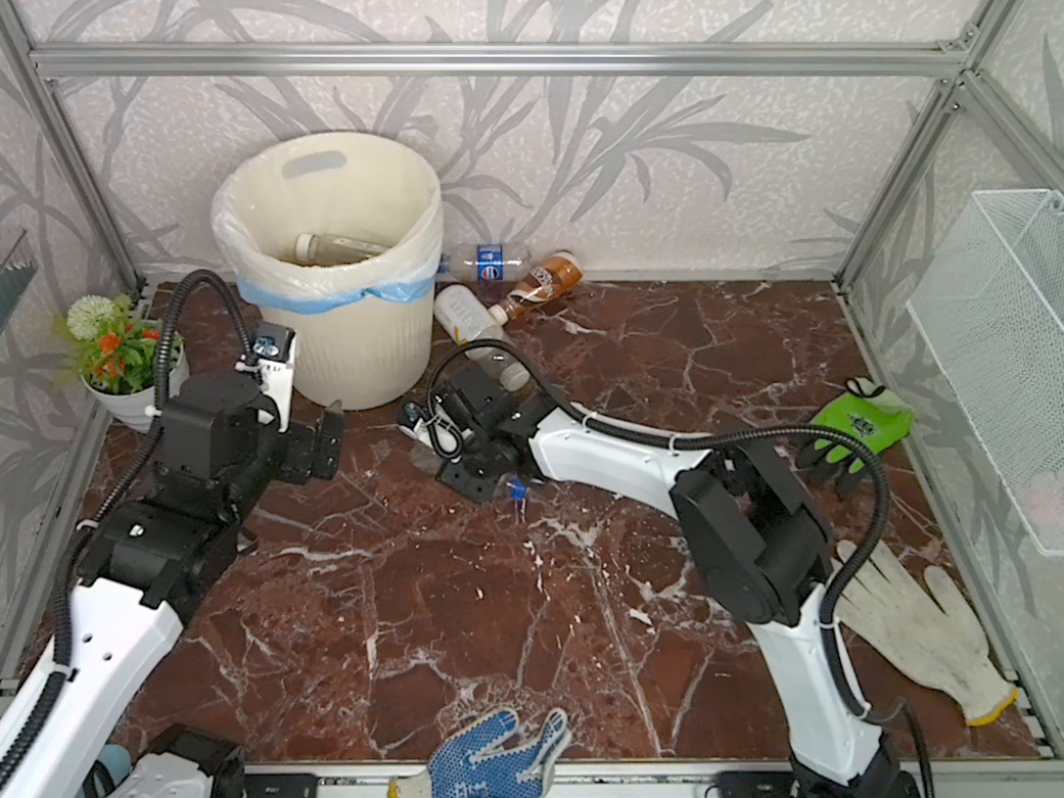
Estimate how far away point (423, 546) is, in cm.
94.4
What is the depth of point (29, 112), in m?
1.00
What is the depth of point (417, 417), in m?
0.89
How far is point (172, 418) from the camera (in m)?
0.53
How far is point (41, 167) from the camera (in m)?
1.03
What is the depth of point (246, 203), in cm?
95.8
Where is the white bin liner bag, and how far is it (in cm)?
(304, 223), 107.5 cm
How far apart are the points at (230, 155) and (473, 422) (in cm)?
59.5
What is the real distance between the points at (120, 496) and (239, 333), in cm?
15.3
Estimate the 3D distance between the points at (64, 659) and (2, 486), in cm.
59.2
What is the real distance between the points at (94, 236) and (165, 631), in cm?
84.8
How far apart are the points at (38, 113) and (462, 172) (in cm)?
58.4
